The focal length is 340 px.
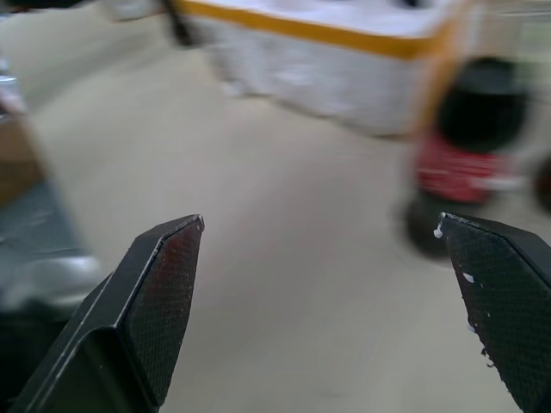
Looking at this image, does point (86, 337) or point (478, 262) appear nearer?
point (86, 337)

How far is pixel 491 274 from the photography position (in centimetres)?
7.7

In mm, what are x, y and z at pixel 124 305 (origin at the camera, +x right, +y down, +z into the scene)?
(-26, 17, 59)

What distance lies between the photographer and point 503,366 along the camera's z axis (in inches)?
2.84

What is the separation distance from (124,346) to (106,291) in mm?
11

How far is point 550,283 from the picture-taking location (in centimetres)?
6.1

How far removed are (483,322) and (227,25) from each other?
0.968 ft

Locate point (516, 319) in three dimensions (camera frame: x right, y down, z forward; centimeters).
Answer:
(5.0, 2.3, 6.8)

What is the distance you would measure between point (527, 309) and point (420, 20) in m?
0.235

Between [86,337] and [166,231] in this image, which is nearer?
[86,337]

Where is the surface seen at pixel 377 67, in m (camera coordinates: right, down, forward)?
(0.074, -0.097, 0.236)

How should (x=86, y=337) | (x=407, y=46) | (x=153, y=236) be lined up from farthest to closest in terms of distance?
(x=407, y=46)
(x=153, y=236)
(x=86, y=337)

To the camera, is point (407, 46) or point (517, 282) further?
point (407, 46)

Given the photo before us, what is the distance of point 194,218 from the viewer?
9.7 cm

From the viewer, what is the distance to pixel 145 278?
6.5 centimetres

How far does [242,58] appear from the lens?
1.041 ft

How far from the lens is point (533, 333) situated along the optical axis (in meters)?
0.064

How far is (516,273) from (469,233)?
0.020 metres

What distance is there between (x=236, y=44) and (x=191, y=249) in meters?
0.266

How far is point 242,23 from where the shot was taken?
28.0 centimetres

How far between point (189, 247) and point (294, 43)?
225mm

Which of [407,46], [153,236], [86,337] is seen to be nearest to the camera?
[86,337]

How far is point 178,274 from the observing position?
0.081 m
